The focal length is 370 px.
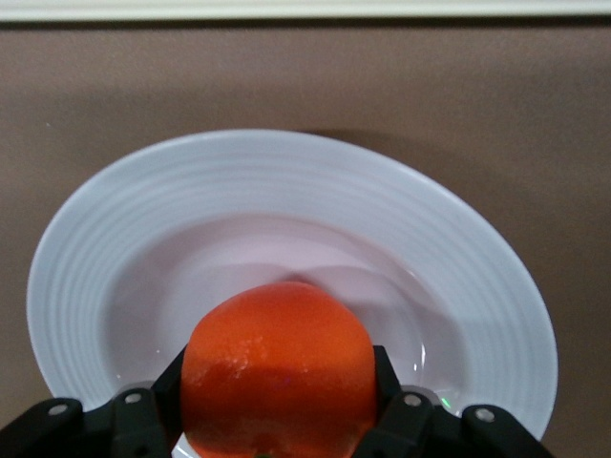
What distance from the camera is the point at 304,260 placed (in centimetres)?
16.4

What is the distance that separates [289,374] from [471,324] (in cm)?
7.1

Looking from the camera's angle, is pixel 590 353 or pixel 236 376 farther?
pixel 590 353

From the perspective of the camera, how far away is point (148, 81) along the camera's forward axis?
0.142 m

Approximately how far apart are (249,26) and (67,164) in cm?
10.2

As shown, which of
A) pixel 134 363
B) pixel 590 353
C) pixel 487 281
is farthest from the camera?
pixel 134 363

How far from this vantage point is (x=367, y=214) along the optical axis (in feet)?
0.408

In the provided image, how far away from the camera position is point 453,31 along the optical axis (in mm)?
121

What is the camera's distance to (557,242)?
5.73 inches

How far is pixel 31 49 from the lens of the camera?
144 millimetres

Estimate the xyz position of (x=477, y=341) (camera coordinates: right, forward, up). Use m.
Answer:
(0.064, 0.140, -0.041)

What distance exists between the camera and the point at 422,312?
0.160 m

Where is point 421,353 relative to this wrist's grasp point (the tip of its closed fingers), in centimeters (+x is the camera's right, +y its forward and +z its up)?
(6.3, 0.8, 0.6)

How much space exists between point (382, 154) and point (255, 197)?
5.1 cm

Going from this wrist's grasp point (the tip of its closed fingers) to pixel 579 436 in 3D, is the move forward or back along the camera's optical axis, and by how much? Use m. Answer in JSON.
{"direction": "forward", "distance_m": 0.020}

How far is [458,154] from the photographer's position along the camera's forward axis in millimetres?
137

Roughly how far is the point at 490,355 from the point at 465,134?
0.084 meters

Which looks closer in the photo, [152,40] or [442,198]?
[442,198]

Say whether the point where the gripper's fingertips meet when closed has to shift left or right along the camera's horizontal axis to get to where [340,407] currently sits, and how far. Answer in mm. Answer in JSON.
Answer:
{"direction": "right", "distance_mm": 20}

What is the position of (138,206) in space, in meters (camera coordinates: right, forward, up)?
(-0.061, 0.133, 0.010)

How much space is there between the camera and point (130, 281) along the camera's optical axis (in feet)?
0.510

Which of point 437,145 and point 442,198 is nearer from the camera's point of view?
point 442,198

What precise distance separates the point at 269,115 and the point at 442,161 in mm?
68

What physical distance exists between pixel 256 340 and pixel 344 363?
29 millimetres

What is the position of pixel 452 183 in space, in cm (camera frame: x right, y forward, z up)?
(5.6, 14.2, 1.9)

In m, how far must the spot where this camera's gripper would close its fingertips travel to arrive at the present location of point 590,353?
0.137

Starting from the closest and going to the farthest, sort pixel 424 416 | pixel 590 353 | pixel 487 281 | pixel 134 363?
pixel 424 416, pixel 487 281, pixel 590 353, pixel 134 363
